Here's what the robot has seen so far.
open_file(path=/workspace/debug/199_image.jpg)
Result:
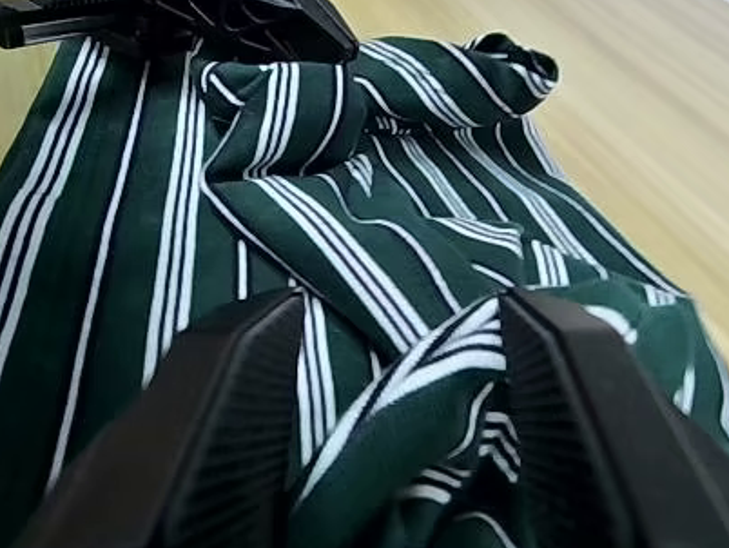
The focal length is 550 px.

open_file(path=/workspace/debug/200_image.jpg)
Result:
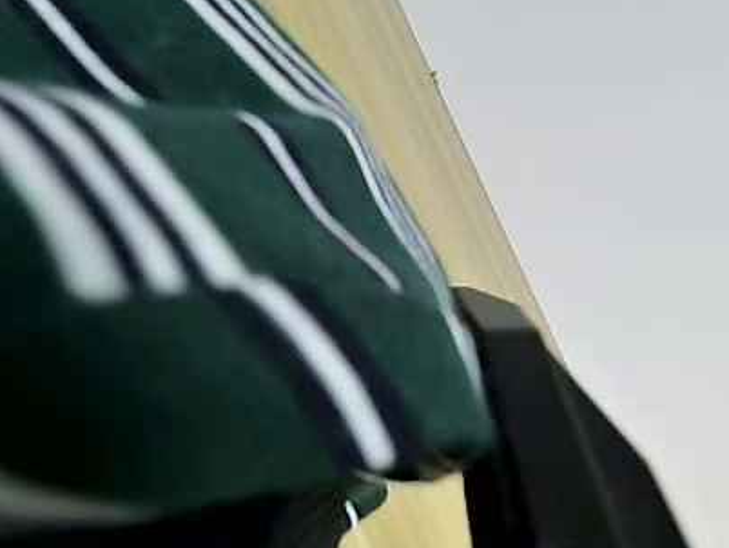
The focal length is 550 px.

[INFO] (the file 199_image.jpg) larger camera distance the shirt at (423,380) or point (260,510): the shirt at (423,380)
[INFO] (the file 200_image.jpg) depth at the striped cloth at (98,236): 74 millimetres
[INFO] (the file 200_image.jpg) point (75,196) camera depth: 76 millimetres
